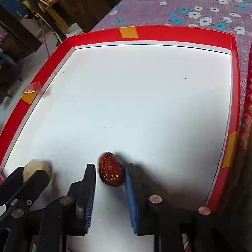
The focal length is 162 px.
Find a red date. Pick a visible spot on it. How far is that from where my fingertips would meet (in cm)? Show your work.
Where the fingertips would meet: pixel (108, 173), depth ~ 12.9 cm
Red date: pixel (110, 170), depth ~ 11.3 cm
Forward = object depth - fingertip depth = 11.3 - 12.9 = -1.6 cm
Right of the fingertips ~ 0.2 cm
Down from the fingertips ~ -0.7 cm
Total distance = sqrt(forward**2 + right**2 + down**2) = sqrt((-1.6)**2 + 0.2**2 + (-0.7)**2) = 1.8 cm
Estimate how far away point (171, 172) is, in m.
0.114
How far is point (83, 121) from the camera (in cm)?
17.7
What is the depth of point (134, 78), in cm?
17.1
